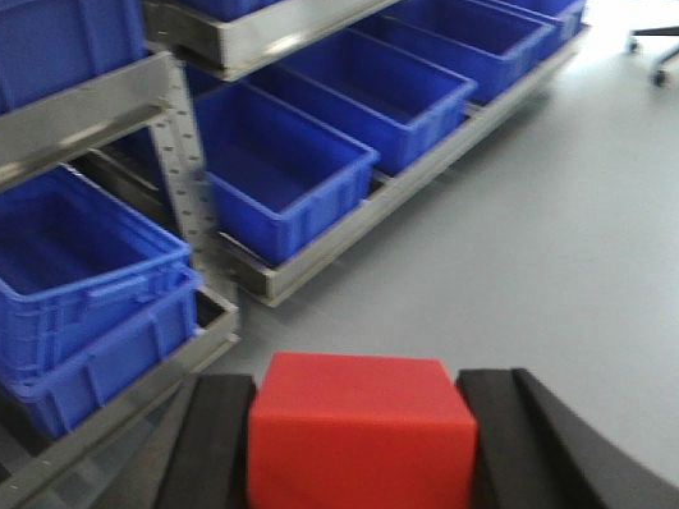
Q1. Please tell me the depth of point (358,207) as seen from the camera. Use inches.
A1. Approximately 60.9 inches

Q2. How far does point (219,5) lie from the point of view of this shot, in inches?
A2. Approximately 42.1 inches

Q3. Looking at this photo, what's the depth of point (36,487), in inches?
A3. Approximately 42.0 inches

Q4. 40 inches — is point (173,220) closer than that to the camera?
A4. No

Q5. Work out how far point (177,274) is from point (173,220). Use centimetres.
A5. Approximately 28.7 centimetres

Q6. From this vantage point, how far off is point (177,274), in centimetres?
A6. Approximately 113.7 centimetres

